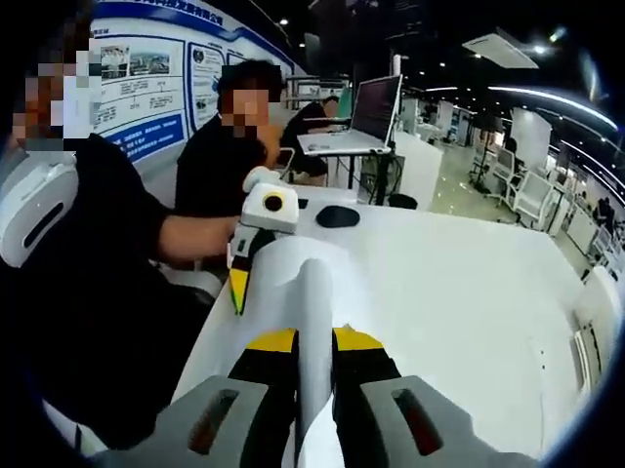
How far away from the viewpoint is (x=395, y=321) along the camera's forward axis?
0.267m

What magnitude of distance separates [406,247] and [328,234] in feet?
0.565

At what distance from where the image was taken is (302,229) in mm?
456

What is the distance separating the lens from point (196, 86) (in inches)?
52.91

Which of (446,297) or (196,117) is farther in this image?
(196,117)

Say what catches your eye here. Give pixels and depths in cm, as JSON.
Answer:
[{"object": "white table", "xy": [469, 283], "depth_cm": 31.5}]

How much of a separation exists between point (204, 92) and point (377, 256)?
2.245 metres

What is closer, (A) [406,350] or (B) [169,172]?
(A) [406,350]

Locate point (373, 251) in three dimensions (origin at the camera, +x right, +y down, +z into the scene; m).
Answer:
(0.119, 0.029, 0.395)

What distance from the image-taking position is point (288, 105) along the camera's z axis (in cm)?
406.5

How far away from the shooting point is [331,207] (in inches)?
19.55

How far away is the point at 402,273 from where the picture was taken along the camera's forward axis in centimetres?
34.6

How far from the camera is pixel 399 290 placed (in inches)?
12.41

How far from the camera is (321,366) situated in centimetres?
8.1

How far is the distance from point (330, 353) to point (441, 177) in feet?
13.895

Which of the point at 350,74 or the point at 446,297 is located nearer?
the point at 446,297

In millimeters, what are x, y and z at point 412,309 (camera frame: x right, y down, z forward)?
(155, 115, 282)

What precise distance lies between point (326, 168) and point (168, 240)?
155.7 centimetres
